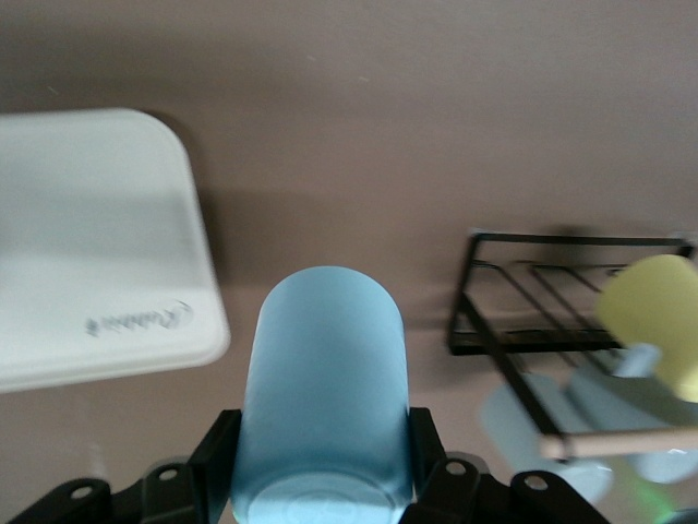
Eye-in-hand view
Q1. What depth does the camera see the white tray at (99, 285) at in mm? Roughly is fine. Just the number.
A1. 342

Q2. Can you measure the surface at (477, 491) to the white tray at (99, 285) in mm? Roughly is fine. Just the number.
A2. 338

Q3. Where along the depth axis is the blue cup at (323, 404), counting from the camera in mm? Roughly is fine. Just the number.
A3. 129

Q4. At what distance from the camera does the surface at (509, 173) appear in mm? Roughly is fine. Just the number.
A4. 353

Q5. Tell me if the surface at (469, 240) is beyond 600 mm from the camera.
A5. no

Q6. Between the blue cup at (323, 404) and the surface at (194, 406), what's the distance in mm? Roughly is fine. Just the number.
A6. 344

